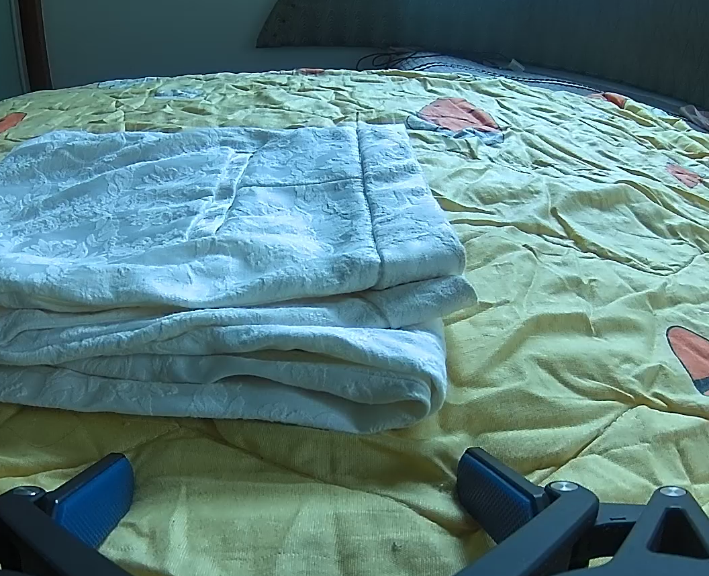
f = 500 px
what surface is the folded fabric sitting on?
It's on a wrinkled yellow quilted cover with reddish patches.

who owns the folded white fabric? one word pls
Unknown

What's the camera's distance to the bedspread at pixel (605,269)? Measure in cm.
The z-distance from the camera to the bedspread at pixel (605,269) is 25.0 cm.

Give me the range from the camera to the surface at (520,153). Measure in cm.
Seen from the camera, the surface at (520,153) lies at a depth of 41.7 cm.

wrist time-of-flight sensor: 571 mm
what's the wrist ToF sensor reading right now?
The wrist ToF sensor reads 571 mm.

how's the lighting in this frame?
a bit dim, with a cool tint

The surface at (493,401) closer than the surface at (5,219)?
yes

